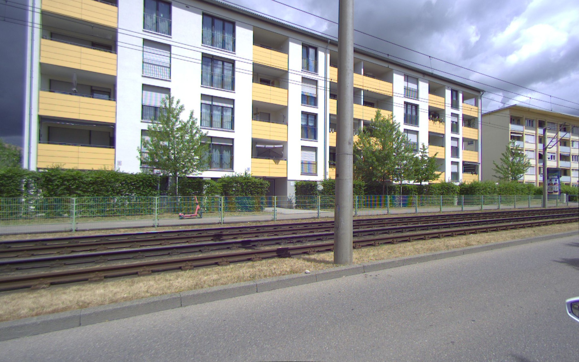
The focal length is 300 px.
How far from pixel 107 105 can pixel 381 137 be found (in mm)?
19738

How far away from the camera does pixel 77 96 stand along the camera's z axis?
16.7 metres

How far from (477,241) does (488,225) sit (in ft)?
19.4

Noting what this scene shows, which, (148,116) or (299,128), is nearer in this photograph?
(148,116)

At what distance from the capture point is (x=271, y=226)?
1213cm

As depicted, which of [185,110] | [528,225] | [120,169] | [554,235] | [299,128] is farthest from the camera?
[299,128]

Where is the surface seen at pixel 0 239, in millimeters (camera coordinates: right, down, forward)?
(-7714, 1425, 7867)

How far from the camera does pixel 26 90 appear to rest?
15.6 metres

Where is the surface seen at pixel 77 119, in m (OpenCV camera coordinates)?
(-12.26, -3.49, 16.97)

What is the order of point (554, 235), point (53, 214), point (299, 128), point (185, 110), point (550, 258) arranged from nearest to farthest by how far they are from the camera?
point (550, 258), point (554, 235), point (53, 214), point (185, 110), point (299, 128)

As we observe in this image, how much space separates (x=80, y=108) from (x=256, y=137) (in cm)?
1119

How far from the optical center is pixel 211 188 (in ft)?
57.2

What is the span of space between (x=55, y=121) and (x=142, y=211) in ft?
27.6

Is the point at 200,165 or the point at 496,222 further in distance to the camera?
the point at 200,165

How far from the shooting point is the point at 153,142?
600 inches

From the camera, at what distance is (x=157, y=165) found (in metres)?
16.8

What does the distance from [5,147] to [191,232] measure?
132ft

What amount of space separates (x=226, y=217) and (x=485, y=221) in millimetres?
12424

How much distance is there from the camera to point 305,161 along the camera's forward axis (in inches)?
972

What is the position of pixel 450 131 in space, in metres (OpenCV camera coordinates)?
(18.50, -5.74, 34.69)

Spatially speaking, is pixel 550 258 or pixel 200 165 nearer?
pixel 550 258

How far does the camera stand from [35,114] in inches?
622

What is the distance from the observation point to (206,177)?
20.4 metres
